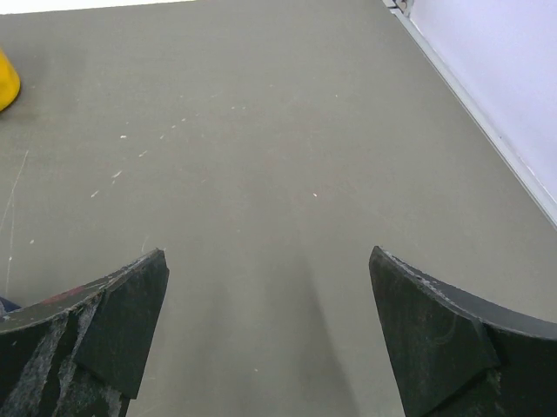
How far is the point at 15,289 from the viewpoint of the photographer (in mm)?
218

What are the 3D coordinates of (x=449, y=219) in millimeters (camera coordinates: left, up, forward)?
(-131, -6, 260)

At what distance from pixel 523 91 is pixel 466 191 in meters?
0.131

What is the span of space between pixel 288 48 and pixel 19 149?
27.9cm

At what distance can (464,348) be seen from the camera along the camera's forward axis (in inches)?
3.07

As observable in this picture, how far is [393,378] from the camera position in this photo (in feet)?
0.646

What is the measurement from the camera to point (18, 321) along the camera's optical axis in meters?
0.073

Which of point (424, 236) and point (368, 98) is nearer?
point (424, 236)

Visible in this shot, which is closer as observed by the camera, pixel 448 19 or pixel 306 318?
pixel 306 318

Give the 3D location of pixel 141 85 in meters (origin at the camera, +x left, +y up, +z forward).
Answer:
(0.135, 0.124, 0.333)

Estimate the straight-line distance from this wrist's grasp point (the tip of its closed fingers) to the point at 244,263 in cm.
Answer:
8.8

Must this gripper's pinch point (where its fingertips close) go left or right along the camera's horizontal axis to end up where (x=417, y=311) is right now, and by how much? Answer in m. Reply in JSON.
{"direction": "right", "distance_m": 0.046}

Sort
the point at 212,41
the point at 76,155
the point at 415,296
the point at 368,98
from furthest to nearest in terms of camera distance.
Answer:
1. the point at 212,41
2. the point at 368,98
3. the point at 76,155
4. the point at 415,296

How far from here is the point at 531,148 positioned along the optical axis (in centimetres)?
29.9

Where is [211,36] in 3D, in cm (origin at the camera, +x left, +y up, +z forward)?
(7.7, 19.9, 38.5)

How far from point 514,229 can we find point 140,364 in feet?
0.884

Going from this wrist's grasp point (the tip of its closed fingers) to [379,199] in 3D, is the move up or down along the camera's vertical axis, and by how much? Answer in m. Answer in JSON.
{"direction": "up", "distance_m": 0.030}

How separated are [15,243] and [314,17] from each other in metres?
0.391

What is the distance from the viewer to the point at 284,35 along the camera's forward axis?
39.1 centimetres

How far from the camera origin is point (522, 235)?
25.4 centimetres

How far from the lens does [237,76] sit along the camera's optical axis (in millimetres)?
346

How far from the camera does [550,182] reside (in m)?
0.276

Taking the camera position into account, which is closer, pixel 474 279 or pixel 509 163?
pixel 474 279

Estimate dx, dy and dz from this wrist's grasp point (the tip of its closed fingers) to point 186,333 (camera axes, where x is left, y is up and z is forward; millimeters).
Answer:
(52, -54, 58)

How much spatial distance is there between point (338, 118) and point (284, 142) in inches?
2.35

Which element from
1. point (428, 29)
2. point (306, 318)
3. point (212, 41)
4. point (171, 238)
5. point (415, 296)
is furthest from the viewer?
point (428, 29)

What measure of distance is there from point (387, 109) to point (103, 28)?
0.332 m
